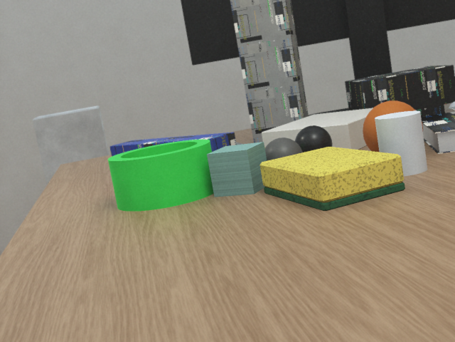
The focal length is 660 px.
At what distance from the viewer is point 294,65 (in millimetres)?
866

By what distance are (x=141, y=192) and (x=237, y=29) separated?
35.1 cm

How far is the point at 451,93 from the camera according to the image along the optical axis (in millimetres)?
876

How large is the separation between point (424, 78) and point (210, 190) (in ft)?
1.290

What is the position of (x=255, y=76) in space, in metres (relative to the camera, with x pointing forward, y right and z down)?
(0.879, 0.037, -0.125)

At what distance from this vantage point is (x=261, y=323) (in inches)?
11.86

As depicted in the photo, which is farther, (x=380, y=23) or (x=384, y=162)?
(x=380, y=23)

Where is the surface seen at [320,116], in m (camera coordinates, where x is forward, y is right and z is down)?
(0.848, 0.119, -0.070)

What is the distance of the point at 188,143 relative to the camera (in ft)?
2.200

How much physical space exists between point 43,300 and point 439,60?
15.407 ft

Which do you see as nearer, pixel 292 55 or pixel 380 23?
pixel 292 55

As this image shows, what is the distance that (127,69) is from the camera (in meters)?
3.685

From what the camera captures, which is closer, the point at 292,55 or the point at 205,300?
the point at 205,300

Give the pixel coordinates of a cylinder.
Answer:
(403, 140)

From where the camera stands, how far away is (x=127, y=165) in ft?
1.979

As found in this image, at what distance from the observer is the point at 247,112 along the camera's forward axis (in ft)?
13.266

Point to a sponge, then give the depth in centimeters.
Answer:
(333, 177), 48.5 centimeters

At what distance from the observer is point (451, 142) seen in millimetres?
630

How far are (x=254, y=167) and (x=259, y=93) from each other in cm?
30.0
